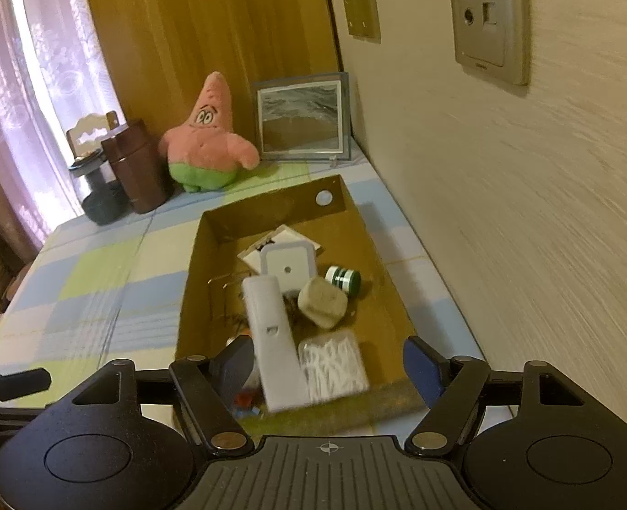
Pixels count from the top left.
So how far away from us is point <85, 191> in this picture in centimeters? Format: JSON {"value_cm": 69.3}
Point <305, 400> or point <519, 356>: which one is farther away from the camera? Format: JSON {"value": "point <305, 400>"}
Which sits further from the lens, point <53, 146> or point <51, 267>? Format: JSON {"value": "point <53, 146>"}
